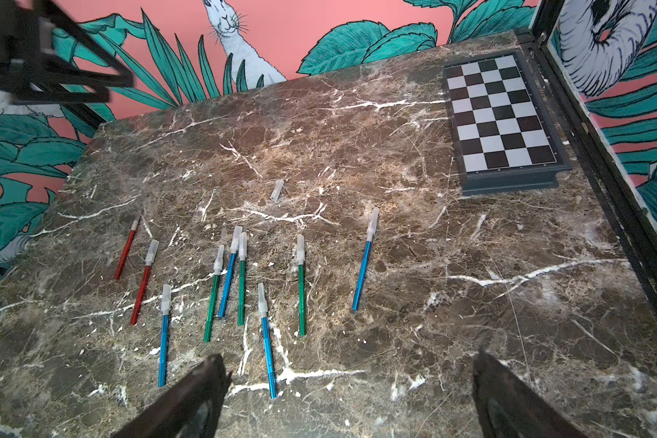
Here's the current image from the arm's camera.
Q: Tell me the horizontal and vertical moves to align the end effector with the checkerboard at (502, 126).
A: right: 22.9 centimeters / up: 4.7 centimeters
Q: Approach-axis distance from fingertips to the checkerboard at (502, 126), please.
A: 32.6 centimeters
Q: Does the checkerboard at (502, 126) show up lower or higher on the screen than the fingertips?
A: higher
